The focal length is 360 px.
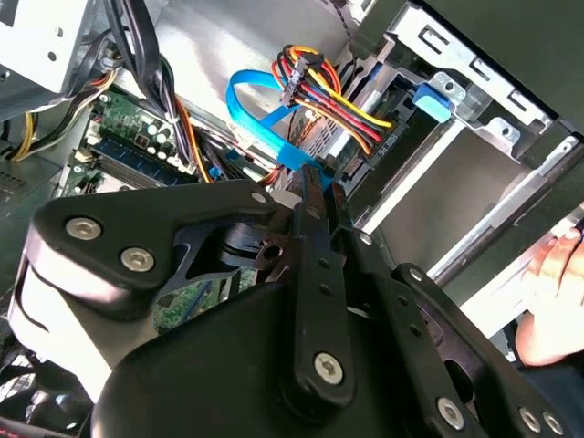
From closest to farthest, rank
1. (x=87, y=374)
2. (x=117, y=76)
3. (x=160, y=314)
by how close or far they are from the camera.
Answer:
1. (x=87, y=374)
2. (x=117, y=76)
3. (x=160, y=314)

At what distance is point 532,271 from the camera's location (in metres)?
0.390

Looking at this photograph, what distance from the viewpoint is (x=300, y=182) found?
0.149m

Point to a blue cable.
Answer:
(260, 123)

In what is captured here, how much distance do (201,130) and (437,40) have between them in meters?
0.175

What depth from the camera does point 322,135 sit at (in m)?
0.211

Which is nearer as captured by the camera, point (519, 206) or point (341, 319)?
point (341, 319)

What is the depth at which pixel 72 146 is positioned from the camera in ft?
1.042

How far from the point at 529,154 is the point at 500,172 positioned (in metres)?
0.049

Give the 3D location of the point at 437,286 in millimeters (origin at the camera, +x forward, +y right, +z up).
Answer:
(119, 48, -23)

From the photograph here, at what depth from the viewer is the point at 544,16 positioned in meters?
0.125

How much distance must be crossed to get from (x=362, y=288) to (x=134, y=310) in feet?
0.206

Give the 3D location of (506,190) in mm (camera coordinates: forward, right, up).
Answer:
(188, 113, 14)

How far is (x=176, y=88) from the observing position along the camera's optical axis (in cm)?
30.2

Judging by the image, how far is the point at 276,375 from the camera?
6.8 centimetres

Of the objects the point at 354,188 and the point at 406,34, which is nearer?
the point at 406,34

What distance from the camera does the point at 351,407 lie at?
6.8cm

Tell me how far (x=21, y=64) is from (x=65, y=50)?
1.9cm
